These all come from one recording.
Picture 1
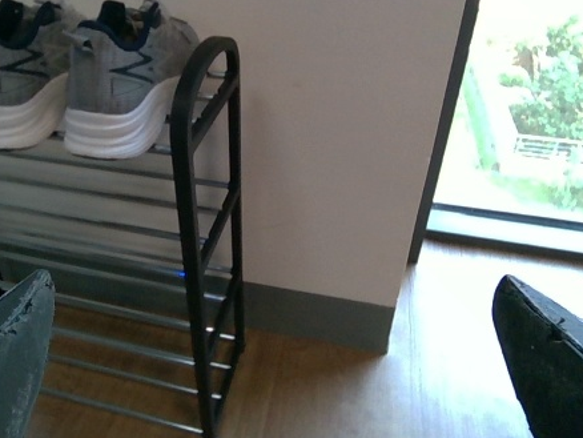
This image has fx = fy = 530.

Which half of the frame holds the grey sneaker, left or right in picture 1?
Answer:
Left
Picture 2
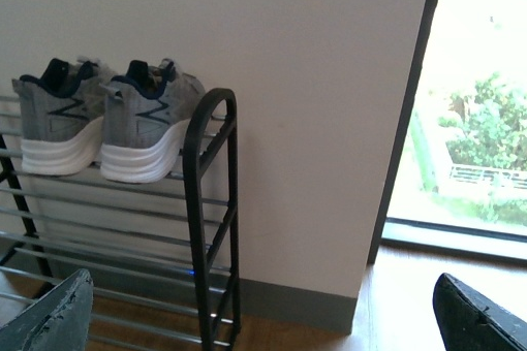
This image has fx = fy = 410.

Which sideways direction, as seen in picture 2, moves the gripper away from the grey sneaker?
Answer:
Right
